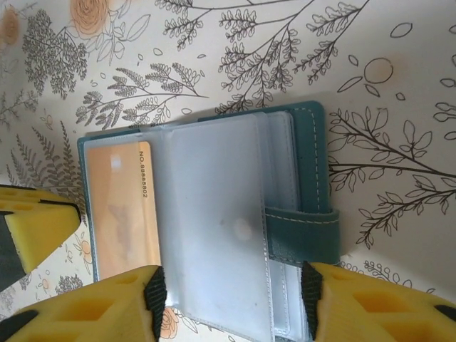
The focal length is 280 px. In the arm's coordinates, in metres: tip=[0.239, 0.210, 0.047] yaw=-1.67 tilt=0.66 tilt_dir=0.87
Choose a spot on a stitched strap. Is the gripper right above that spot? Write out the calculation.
Stitched strap: pixel (306, 236)
Spot straight below the gripper: (267, 251)
Offset right in the image ≈ 0.017 m
Offset up in the image ≈ 0.010 m
Image right, in the arm's axes = (cos(yaw), sin(yaw)) = (cos(-1.67), sin(-1.67)) = (-0.099, -0.995)
Image up, in the arm's axes = (-sin(yaw), cos(yaw)) = (0.995, -0.099)
Move = offset right · image right + offset up · image up = 0.017 · (-0.099, -0.995) + 0.010 · (0.995, -0.099) = (0.008, -0.018) m
Goal = tip + move = (0.239, 0.210) + (0.008, -0.018) = (0.247, 0.192) m
Length of the move = √(0.008² + (-0.018)²) = 0.01970 m
Lined up (within 0.02 m)? 0.01970 < 0.02, so yes
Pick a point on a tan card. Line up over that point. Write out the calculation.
Tan card: pixel (121, 179)
Spot straight below the gripper: (267, 251)
Offset right in the image ≈ -0.088 m
Offset up in the image ≈ 0.026 m
Image right, in the arm's axes = (cos(yaw), sin(yaw)) = (cos(-1.67), sin(-1.67)) = (-0.099, -0.995)
Image up, in the arm's axes = (-sin(yaw), cos(yaw)) = (0.995, -0.099)
Move = offset right · image right + offset up · image up = -0.088 · (-0.099, -0.995) + 0.026 · (0.995, -0.099) = (0.035, 0.085) m
Goal = tip + move = (0.239, 0.210) + (0.035, 0.085) = (0.274, 0.295) m
Length of the move = √(0.035² + 0.085²) = 0.092 m
Already lined up (within 0.02 m)? 0.092 ≥ 0.02, so no
